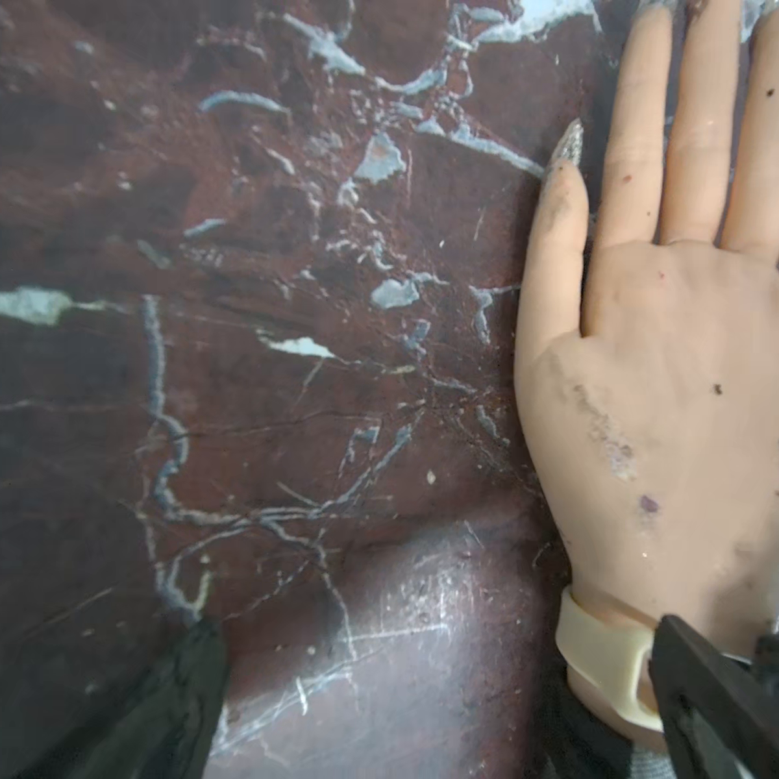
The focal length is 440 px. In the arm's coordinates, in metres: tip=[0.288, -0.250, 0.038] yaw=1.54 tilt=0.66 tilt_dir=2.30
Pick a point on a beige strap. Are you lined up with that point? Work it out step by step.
Beige strap: pixel (604, 650)
Where the gripper would land if lowered vertically: (390, 587)
Gap right in the picture ≈ 0.049 m
Gap up in the picture ≈ -0.016 m
Picture right, in the arm's axes = (cos(yaw), sin(yaw)) = (cos(1.54), sin(1.54)) = (0.031, 1.000)
Picture up, in the arm's axes = (-sin(yaw), cos(yaw)) = (-1.000, 0.031)
Move = gap right × picture right + gap up × picture up = 0.049 × (0.031, 1.000) + (-0.016) × (-1.000, 0.031) = (0.018, 0.049) m
New position = tip + move = (0.288, -0.250) + (0.018, 0.049) = (0.306, -0.201) m
Distance to move = √(0.018² + 0.049²) = 0.052 m
Lined up (within 0.02 m)? 0.052 ≥ 0.02, so no
